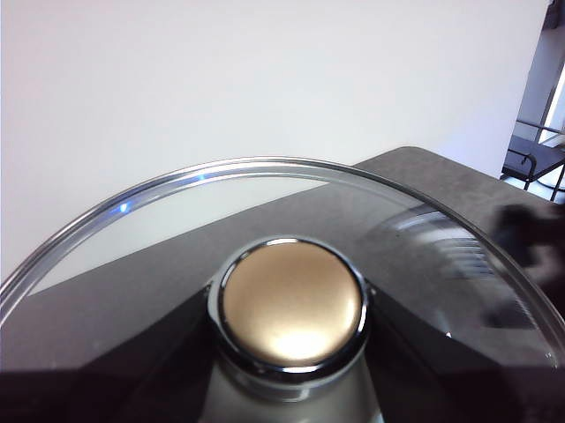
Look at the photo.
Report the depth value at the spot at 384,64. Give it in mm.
1027 millimeters

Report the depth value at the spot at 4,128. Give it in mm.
612 millimeters

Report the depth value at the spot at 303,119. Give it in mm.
955 millimeters

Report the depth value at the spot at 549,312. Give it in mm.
150 millimeters

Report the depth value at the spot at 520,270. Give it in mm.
163 millimeters

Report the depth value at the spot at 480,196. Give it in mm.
970 millimeters

